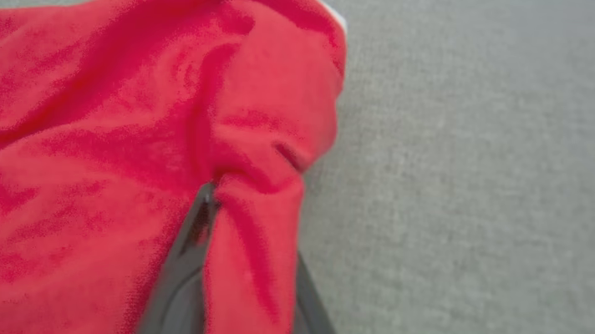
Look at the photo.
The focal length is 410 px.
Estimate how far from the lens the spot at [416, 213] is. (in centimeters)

13.1

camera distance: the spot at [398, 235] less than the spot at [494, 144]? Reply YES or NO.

YES

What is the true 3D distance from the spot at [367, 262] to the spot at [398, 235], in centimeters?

1.3

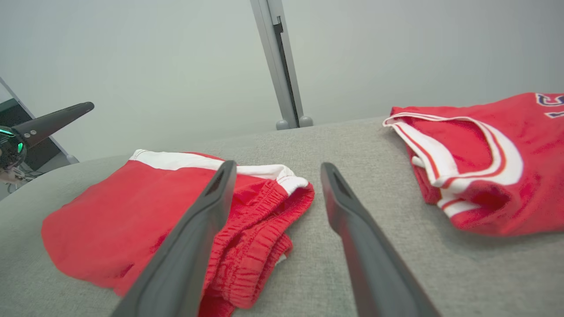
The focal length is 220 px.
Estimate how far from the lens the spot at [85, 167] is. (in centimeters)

44.3

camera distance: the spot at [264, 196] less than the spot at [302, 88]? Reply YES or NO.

YES

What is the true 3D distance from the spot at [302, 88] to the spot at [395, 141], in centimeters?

38.2

